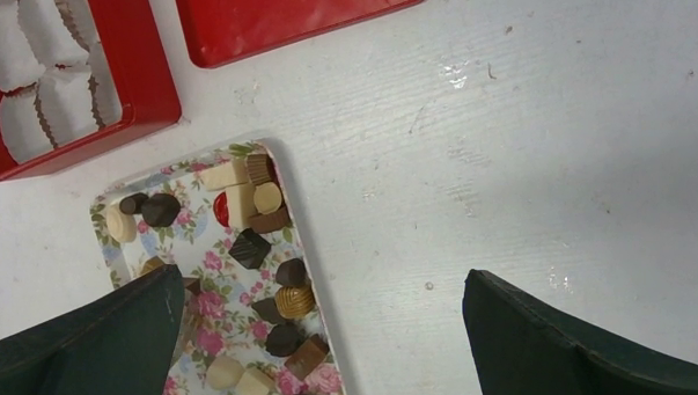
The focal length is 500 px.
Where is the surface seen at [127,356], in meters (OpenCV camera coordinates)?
(-0.048, 0.034, 0.105)

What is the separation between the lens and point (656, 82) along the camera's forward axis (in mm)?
303

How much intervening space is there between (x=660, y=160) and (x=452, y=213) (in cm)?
13.1

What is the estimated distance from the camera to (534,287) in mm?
348

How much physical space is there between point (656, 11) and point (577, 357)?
290 mm

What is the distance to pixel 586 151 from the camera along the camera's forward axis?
322 millimetres

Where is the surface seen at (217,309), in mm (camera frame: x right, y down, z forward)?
(-119, 101, 447)

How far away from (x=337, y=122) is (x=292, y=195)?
0.07 metres

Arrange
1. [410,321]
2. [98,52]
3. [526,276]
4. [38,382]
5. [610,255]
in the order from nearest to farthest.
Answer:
[38,382]
[610,255]
[526,276]
[410,321]
[98,52]

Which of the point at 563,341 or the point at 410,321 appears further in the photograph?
the point at 410,321

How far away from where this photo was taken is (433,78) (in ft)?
1.15

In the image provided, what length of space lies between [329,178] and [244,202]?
0.07m

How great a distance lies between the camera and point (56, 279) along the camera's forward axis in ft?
1.73

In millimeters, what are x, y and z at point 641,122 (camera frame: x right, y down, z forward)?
(177, -45, 309)

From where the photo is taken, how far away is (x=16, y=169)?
427 millimetres

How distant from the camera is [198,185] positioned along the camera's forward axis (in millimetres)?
434

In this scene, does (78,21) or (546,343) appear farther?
(78,21)

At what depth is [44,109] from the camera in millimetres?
455

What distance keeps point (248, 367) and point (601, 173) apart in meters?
0.32

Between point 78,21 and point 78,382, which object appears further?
point 78,21

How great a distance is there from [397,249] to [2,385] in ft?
1.07

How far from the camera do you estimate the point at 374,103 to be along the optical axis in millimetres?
368

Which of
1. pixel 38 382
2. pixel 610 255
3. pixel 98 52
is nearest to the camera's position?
pixel 38 382
